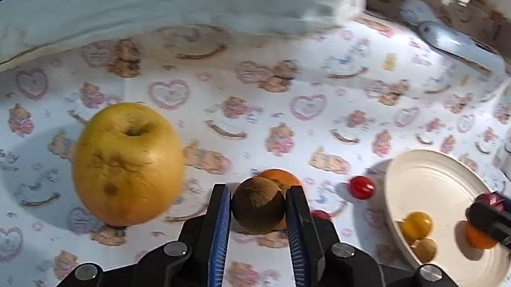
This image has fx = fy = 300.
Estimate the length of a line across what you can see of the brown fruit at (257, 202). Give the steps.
True span ≈ 2.5 cm
Endpoints: (257, 176), (259, 234)
Apparent span = √((259 − 257)² + (234 − 176)²) = 58 px
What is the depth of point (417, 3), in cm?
33.8
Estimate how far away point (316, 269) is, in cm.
7.0
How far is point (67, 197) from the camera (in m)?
0.207
